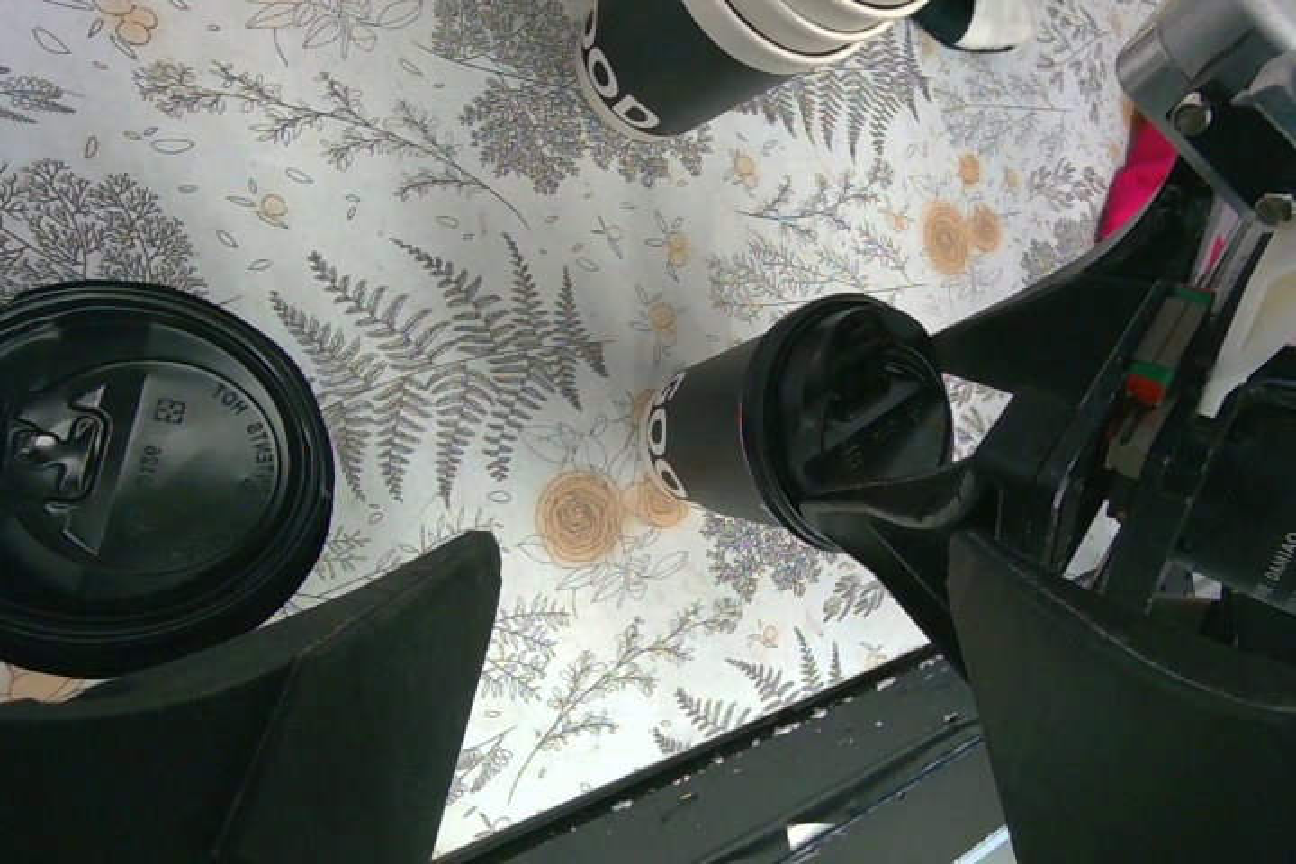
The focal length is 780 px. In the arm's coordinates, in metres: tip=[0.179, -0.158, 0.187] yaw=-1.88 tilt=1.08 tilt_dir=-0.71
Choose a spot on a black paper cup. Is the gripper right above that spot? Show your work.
Black paper cup: at (674, 58)
Where the gripper would land: (454, 516)
Error right in the picture ~ 0.052 m
Error up in the picture ~ 0.168 m
Picture right, in the arm's axes = (cos(yaw), sin(yaw)) = (cos(-1.88), sin(-1.88)) = (-0.304, -0.953)
Picture up, in the arm's axes = (-sin(yaw), cos(yaw)) = (0.953, -0.304)
Move = error right * picture right + error up * picture up = 0.052 * (-0.304, -0.953) + 0.168 * (0.953, -0.304) = (0.144, -0.101) m
Target = tip + move = (0.179, -0.158) + (0.144, -0.101) = (0.323, -0.259) m
Distance to move = sqrt(0.144**2 + (-0.101)**2) = 0.176 m
Lined up (within 0.02 m)? 0.176 >= 0.02, so no
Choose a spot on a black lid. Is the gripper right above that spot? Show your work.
Black lid: at (148, 431)
Where the gripper would land: (454, 516)
Error right in the picture ~ -0.095 m
Error up in the picture ~ 0.024 m
Picture right, in the arm's axes = (cos(yaw), sin(yaw)) = (cos(-1.88), sin(-1.88)) = (-0.304, -0.953)
Picture up, in the arm's axes = (-sin(yaw), cos(yaw)) = (0.953, -0.304)
Move = error right * picture right + error up * picture up = -0.095 * (-0.304, -0.953) + 0.024 * (0.953, -0.304) = (0.052, 0.083) m
Target = tip + move = (0.179, -0.158) + (0.052, 0.083) = (0.231, -0.075) m
Distance to move = sqrt(0.052**2 + 0.083**2) = 0.098 m
Lined up (within 0.02 m)? 0.098 >= 0.02, so no
